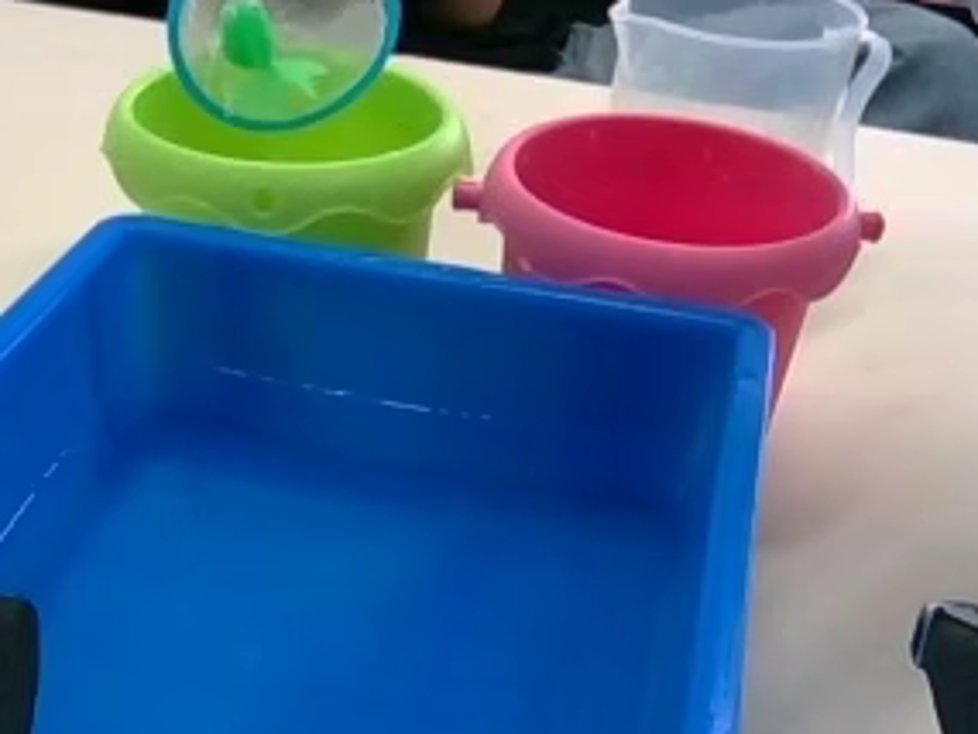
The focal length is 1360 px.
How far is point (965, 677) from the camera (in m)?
0.09
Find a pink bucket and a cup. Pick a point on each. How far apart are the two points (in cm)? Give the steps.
Pink bucket: at (667, 204), depth ≈ 48.0 cm
Cup: at (736, 49), depth ≈ 47.5 cm
Offset in the image plane ≈ 5.9 cm
Depth offset = 48.0 - 47.5 = 0.5 cm
Total distance = √(offset in the image plane² + depth offset²) = √(5.9² + 0.5²) = 5.9 cm
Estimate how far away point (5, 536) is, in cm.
35.2
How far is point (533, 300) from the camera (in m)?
0.38
